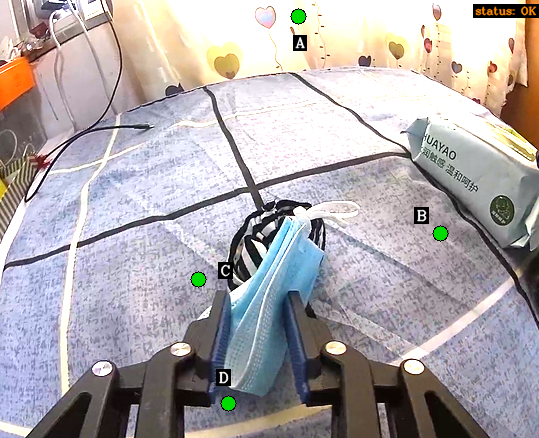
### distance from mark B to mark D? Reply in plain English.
Roughly 7.3 inches.

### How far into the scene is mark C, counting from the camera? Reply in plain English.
Looks like 6.2 inches.

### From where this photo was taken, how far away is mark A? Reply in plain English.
18.1 inches or so.

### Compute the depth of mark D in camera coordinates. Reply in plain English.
4.1 inches from the camera.

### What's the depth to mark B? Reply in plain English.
That's 6.7 inches.

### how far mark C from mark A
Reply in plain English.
It's about 23.4 inches.

